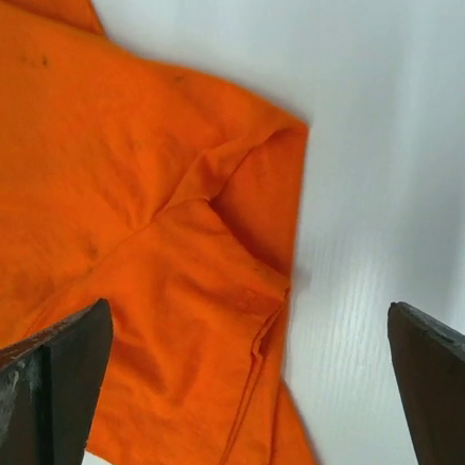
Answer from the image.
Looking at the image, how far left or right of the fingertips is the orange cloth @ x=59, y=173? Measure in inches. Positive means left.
4.8
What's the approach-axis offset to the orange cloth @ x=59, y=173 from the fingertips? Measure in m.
0.139
